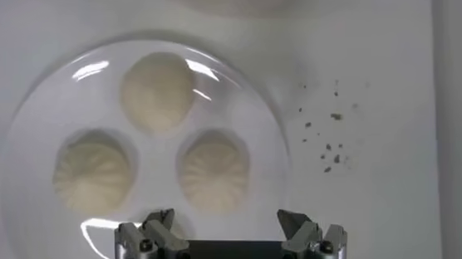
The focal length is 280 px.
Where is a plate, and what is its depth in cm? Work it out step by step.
Position in the image: (60, 240)
Edge pixels: (3, 215), (271, 111)
Span in pixels = sqrt((271 - 3)^2 + (215 - 111)^2) = 287 px
Real span ≈ 30.8 cm
Distance from the camera = focal length * real span / span in pixels = 280 * 30.8 / 287 = 30.0 cm
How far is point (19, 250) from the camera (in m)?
0.28
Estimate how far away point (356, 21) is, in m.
0.36
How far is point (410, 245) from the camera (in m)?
0.37
